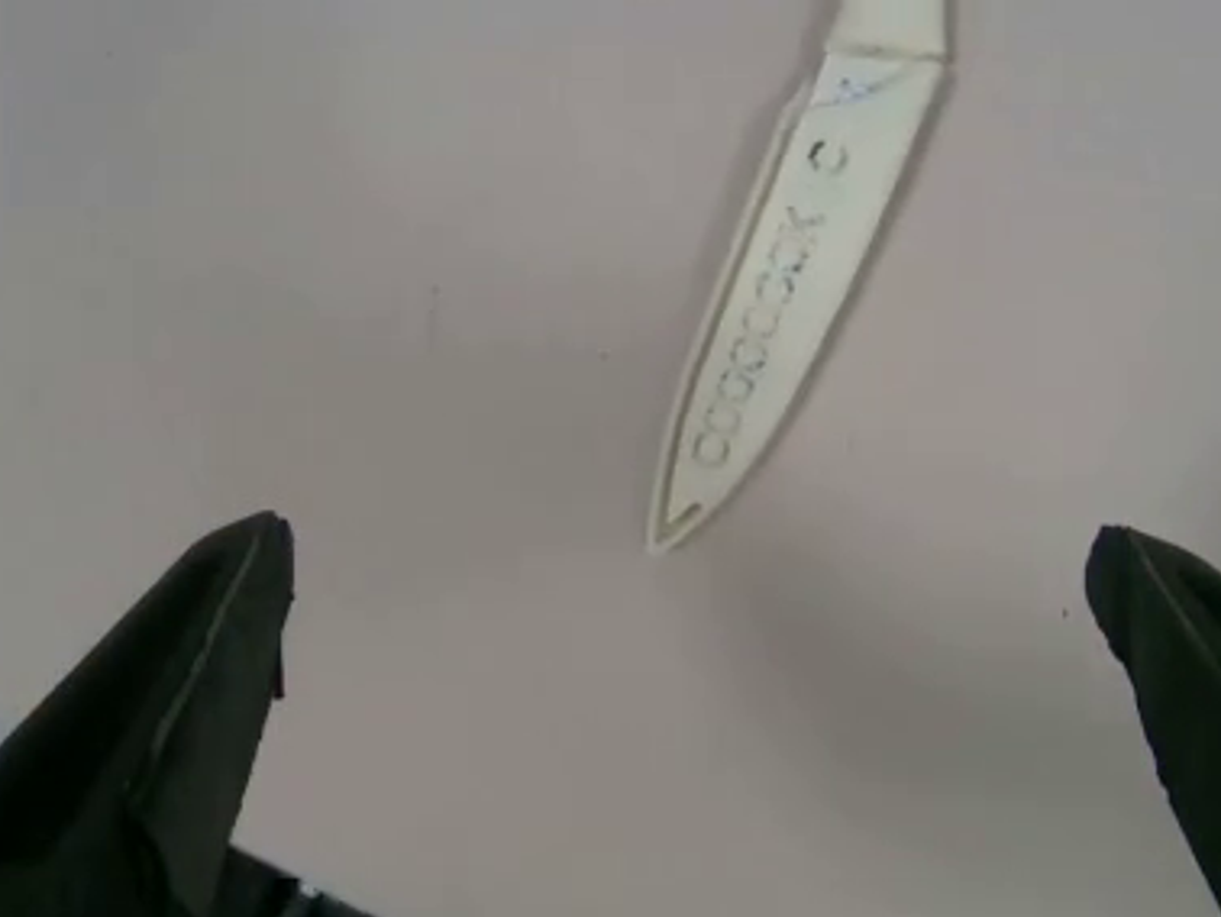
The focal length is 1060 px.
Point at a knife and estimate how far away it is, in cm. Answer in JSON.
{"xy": [793, 292], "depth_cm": 21.4}
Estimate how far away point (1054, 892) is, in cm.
21.1
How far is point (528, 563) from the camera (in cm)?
22.4
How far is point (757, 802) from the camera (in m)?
0.219
